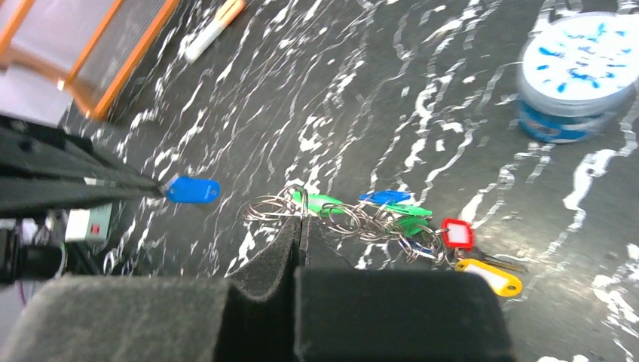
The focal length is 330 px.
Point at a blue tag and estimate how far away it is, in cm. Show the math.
Position in the image: (189, 190)
Opposite edges: (192, 203), (193, 179)
Apparent span = √((193 - 192)² + (203 - 179)²) = 24 px
Physical span ≈ 2.0 cm
Depth = focal length × physical span / apparent span = 330 × 2.0 / 24 = 27.5 cm
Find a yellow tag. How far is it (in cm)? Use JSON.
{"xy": [506, 286], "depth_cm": 24.5}
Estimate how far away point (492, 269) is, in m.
0.250
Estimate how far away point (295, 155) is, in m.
0.373
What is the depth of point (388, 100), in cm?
33.6
